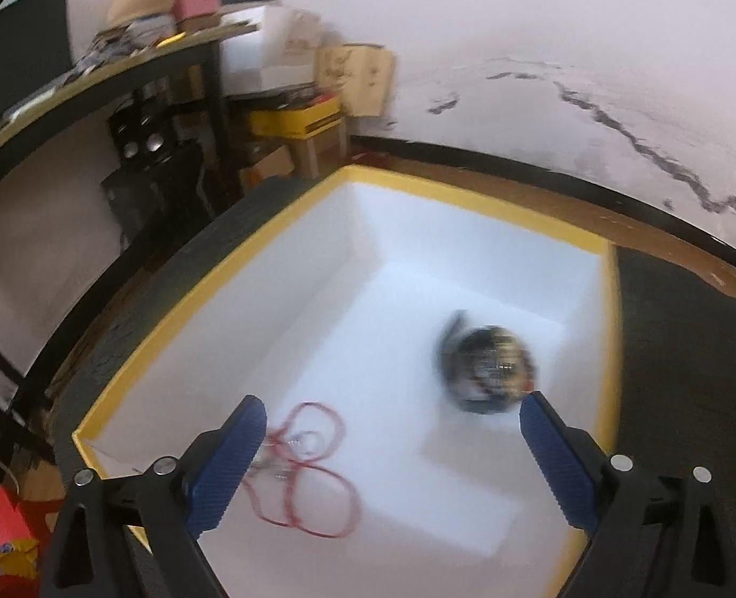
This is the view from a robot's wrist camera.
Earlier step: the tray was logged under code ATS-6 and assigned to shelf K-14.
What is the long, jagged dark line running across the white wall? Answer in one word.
Crack
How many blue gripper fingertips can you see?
I can see two blue gripper fingertips.
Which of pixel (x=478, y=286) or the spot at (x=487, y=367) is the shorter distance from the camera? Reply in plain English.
The spot at (x=487, y=367) is in front.
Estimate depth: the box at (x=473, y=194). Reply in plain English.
The depth is 24.5 cm.
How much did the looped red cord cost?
Can't tell from the photo.
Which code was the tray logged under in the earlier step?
The tray was logged under code ATS-6.
